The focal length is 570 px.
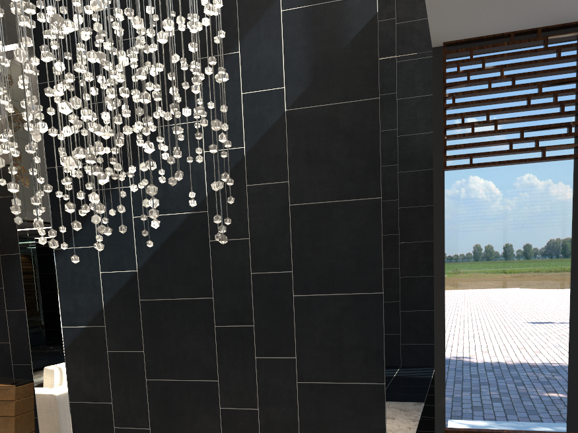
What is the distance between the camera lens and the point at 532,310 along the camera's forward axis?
10.4 ft

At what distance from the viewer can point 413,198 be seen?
11.2 feet

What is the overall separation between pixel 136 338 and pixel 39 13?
79.7 inches

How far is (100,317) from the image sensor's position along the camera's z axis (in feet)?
13.1

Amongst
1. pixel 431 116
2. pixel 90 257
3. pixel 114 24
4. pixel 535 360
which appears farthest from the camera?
pixel 90 257

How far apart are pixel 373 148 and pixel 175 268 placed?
148cm

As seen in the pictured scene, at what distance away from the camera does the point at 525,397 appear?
3.12m

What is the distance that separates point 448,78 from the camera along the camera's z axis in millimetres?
3361

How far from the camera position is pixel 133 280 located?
393 centimetres

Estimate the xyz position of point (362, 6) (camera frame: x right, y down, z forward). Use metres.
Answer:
(0.42, -1.15, 3.60)

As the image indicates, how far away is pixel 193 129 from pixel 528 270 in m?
2.22

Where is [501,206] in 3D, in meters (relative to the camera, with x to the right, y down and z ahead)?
(1.18, -0.05, 3.27)

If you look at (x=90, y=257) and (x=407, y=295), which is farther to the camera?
(x=90, y=257)

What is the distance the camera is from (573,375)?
302 cm

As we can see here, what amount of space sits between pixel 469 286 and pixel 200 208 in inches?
69.1

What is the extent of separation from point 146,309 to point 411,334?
1802 millimetres

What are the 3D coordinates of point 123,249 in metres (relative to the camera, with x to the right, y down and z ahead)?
(-1.13, 0.22, 3.96)

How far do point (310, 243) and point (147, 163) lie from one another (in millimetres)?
1238

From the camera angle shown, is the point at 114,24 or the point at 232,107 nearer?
the point at 114,24

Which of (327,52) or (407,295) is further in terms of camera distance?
(327,52)

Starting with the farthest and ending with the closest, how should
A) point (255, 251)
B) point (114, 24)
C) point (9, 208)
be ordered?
point (9, 208) > point (255, 251) > point (114, 24)

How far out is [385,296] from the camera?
3.41 m

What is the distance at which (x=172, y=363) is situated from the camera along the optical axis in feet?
12.5
